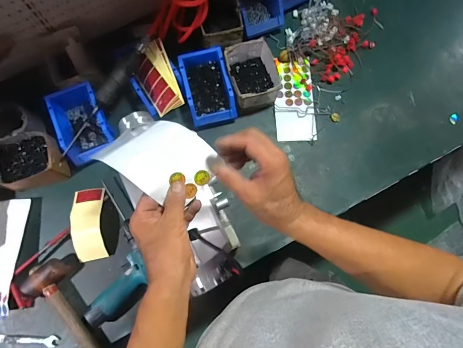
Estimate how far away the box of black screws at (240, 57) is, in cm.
78.4
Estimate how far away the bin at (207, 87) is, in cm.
78.7
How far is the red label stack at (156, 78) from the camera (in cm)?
76.8
